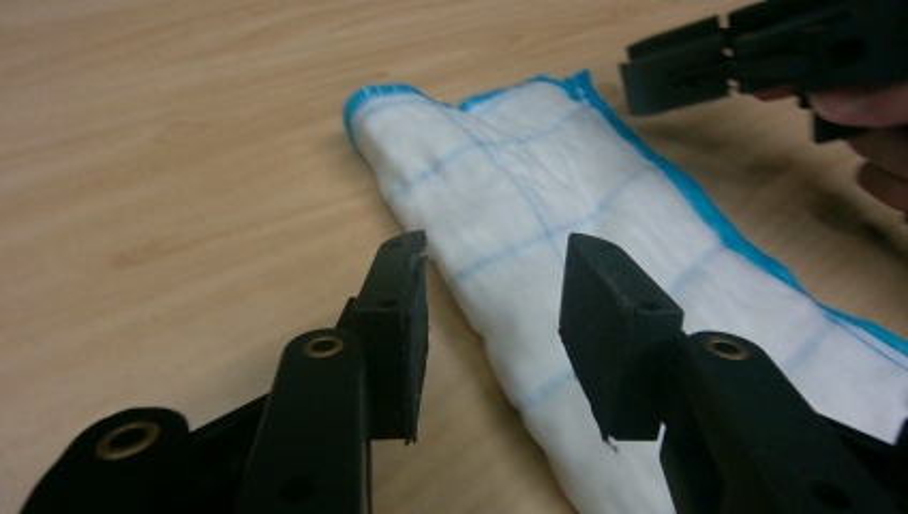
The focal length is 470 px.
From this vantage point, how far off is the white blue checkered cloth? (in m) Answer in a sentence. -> The estimated depth of the white blue checkered cloth from the camera is 0.179 meters.
